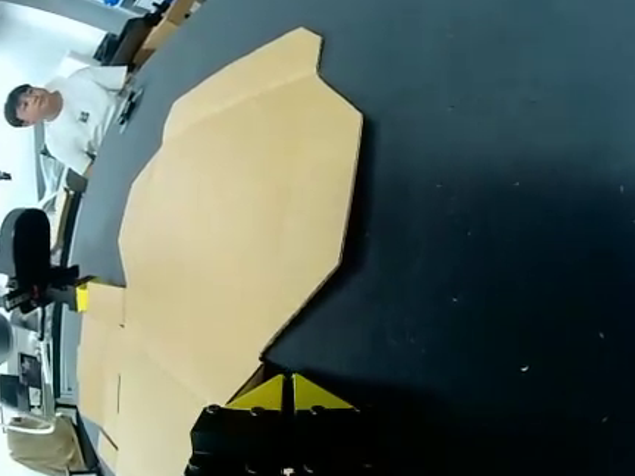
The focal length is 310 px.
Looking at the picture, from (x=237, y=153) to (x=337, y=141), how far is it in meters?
0.071

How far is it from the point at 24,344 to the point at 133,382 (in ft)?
10.266

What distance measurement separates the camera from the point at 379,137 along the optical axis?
11.3 cm

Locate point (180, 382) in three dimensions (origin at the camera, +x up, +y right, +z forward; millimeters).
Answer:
(-86, -81, 157)

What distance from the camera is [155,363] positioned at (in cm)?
18.1

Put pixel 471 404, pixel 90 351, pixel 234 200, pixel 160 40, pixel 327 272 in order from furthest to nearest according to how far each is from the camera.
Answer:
pixel 160 40, pixel 90 351, pixel 234 200, pixel 327 272, pixel 471 404

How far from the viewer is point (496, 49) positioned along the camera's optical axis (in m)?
0.087

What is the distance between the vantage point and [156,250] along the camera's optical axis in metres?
0.210

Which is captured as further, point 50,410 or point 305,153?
point 50,410

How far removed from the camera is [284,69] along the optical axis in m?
0.160

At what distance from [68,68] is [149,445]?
3.254 metres

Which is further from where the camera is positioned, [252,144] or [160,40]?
[160,40]

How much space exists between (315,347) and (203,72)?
26.3 centimetres

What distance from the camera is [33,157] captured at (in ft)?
6.239

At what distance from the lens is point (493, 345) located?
7.2 centimetres

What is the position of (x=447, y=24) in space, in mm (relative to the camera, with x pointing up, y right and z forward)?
(93, 59, 102)

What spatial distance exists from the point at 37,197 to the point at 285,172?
10.403ft

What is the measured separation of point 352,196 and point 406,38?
0.080 m

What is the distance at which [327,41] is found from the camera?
146mm

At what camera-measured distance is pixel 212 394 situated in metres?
0.136

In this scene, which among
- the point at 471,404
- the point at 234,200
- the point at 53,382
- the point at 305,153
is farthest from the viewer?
the point at 53,382

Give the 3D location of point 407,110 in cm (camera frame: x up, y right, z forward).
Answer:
(4.8, 3.5, 10.7)

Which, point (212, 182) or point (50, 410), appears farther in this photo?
point (50, 410)
